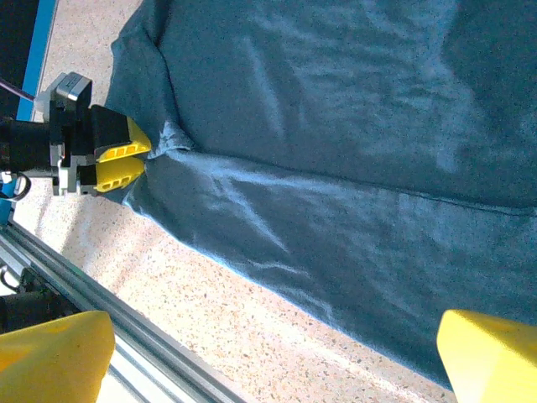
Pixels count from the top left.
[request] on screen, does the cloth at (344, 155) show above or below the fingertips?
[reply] above
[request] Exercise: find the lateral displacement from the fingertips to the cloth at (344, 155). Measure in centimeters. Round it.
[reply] right 6 centimeters
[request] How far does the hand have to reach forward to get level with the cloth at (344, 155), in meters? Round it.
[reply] approximately 0.19 meters
